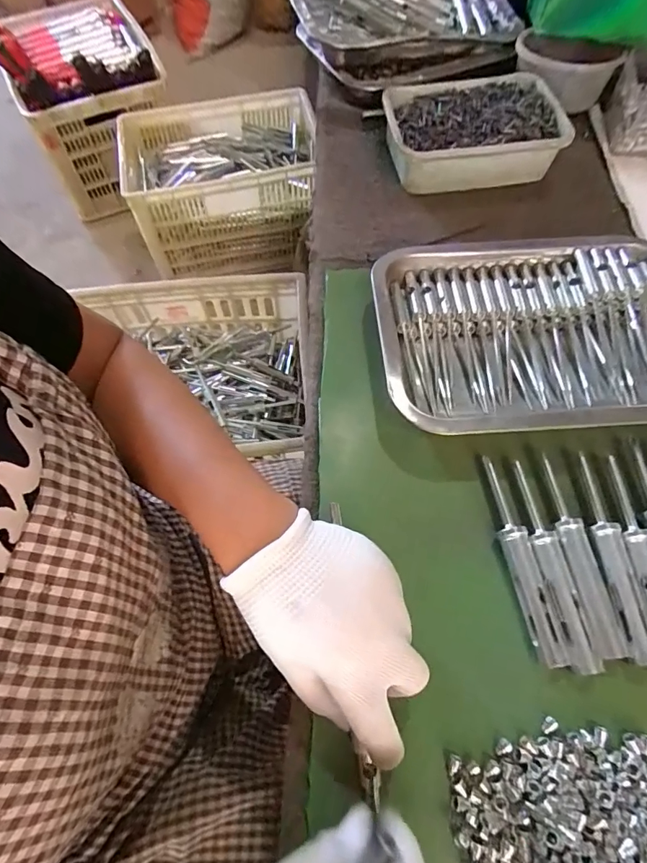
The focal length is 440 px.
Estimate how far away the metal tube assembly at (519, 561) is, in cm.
29.5
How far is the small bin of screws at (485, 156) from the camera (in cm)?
47.5
